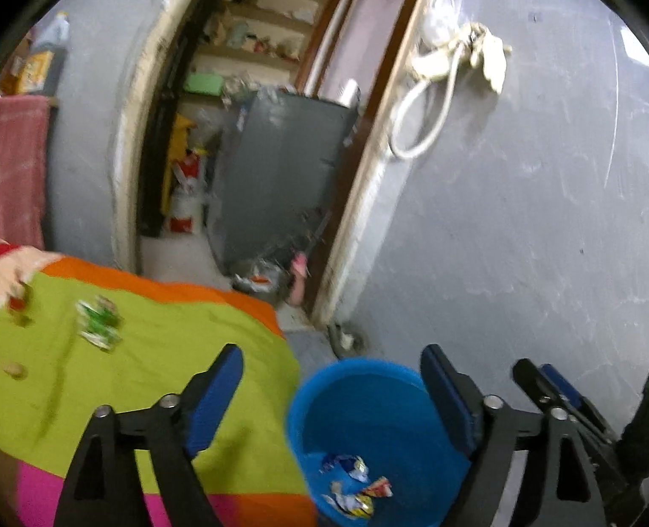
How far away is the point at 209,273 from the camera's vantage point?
1.16 meters

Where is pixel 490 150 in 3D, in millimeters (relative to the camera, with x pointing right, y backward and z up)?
(438, -546, 309)

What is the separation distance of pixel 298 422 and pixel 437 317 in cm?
58.2

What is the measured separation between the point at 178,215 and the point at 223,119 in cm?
64.1

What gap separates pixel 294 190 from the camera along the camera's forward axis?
3.602 feet

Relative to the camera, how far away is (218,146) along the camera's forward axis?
1306mm

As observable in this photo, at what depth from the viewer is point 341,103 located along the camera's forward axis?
1.01 meters

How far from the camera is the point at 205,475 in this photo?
115 millimetres

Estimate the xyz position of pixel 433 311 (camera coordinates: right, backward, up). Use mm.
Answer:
(321, -711, -138)

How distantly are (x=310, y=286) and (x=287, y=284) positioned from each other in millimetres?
99

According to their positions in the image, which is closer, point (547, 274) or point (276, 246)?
point (547, 274)

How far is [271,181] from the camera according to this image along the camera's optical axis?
1.02 metres

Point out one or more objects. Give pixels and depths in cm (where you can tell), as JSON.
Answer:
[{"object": "white hose", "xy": [430, 111], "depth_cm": 69.3}, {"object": "blue bucket", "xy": [370, 399], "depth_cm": 36.8}, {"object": "green-and-white wrapper", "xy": [97, 323]}, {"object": "green bedspread", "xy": [167, 357], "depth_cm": 19.5}]

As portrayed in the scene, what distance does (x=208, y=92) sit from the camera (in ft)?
4.17

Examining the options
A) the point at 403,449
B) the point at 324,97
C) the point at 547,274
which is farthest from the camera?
the point at 324,97

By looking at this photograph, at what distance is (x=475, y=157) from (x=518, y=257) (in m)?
0.30

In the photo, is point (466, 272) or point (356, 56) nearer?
point (466, 272)

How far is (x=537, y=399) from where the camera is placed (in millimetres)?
107
